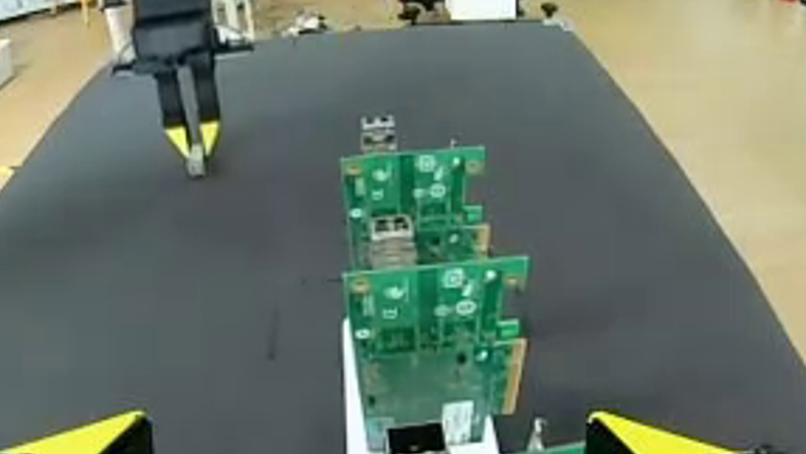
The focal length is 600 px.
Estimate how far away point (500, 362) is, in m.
0.241
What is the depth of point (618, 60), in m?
2.469
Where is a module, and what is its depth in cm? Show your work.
Location: (438, 348)
Endpoints: (356, 362), (525, 346)
Apparent size = sqrt((525 - 356)^2 + (362 - 346)^2) = 170 px
Physical size: about 6.8 cm
Distance from the camera = focal length * physical size / apparent size = 600 * 6.8 / 170 = 24.0 cm
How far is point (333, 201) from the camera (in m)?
0.487
